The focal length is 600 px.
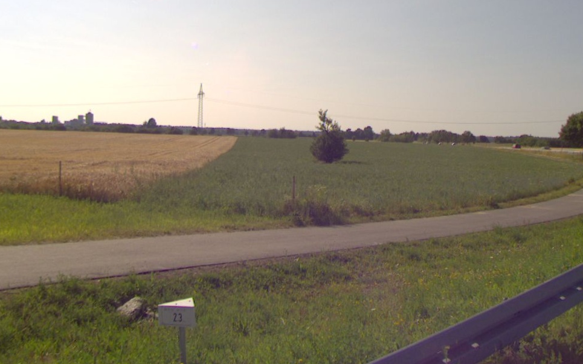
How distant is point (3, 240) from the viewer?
10.6 metres

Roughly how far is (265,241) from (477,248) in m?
4.98

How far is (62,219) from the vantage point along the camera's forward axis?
14.4m

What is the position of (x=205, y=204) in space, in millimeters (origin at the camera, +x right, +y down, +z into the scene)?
(-2592, 669, 18126)

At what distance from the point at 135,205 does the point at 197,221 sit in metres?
3.54

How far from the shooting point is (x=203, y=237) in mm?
12472

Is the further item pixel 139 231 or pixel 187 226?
pixel 187 226

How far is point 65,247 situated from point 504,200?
2454 centimetres

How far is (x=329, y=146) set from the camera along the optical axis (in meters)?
74.9

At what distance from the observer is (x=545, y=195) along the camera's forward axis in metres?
34.7

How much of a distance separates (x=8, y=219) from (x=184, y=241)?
5.10 metres

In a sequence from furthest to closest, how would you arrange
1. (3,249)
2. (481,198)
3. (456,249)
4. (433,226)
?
(481,198) > (433,226) > (456,249) > (3,249)

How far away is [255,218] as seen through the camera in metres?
16.4

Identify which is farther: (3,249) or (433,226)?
(433,226)

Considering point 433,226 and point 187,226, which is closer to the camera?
point 187,226

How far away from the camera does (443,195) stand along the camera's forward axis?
956 inches

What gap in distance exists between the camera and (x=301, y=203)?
55.9 feet

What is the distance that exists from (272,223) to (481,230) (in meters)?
5.74

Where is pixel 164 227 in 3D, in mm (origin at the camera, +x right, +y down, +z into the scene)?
(-2820, 976, 13220)

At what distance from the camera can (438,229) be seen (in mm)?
16429

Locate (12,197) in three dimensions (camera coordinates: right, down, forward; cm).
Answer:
(-855, 46, 1804)

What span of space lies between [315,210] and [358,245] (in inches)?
193

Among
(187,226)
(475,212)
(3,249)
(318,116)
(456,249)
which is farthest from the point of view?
(318,116)
